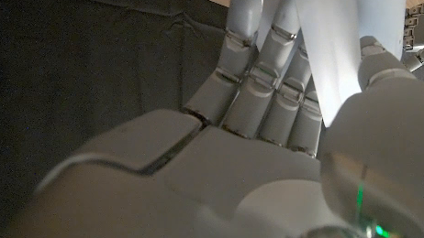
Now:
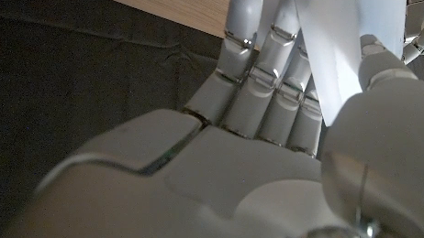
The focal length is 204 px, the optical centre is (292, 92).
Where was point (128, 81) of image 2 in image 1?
[136, 48]
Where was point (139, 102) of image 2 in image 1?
[147, 68]
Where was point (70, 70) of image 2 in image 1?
[84, 38]
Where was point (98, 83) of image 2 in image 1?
[110, 50]
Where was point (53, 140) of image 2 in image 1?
[78, 101]
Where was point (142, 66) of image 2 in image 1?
[148, 34]
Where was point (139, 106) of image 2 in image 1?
[147, 72]
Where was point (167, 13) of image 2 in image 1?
out of view
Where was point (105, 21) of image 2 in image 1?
out of view
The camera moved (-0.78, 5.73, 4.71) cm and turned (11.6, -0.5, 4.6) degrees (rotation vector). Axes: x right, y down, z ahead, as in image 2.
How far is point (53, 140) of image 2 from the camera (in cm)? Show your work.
Same point in image 1: (78, 101)
Lens distortion: small
With the camera's turn undone = (78, 101) rotated by (-11.6, 0.5, -4.6) degrees = (77, 161)
Parallax in x = 77 - 53 = 24 px
Pixels from centre = 77 - 292 = -215 px
Depth = (focal length × move right - pixels from centre × move ahead) / parallax = (204 × (-0.78) - (-215) × 4.71) / 24 = (-159.12 - (-1012.65)) / 24 = 853.53 / 24 = 35.6 cm
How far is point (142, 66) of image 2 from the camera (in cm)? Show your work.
Same point in image 1: (148, 34)
Lens distortion: small, but non-square pixels can throw off triangulation
Estimated depth ≈ 48.1 cm
